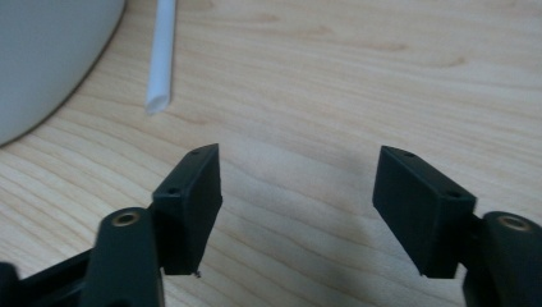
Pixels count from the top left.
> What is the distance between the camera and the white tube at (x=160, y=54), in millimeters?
165
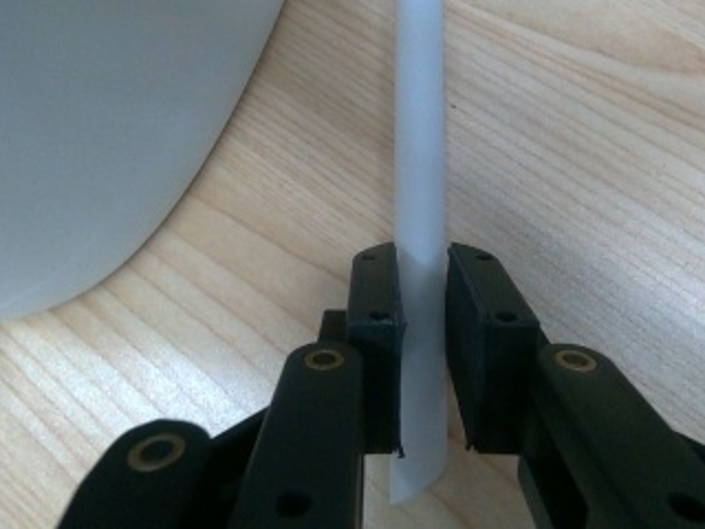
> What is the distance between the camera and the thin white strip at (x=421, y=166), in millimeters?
97
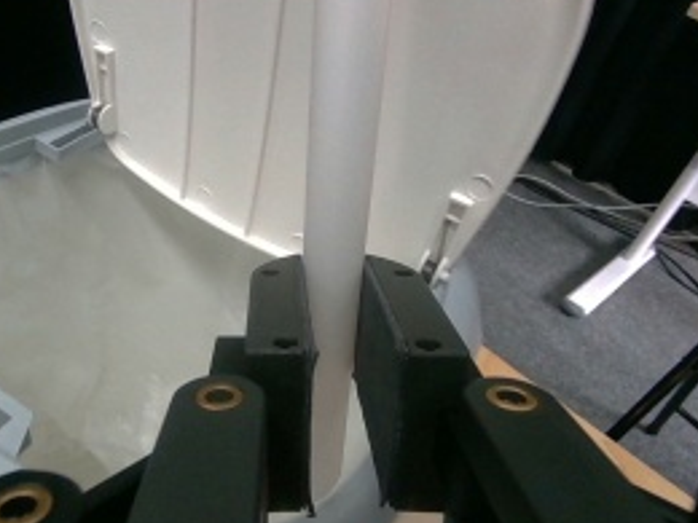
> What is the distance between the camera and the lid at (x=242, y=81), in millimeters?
197
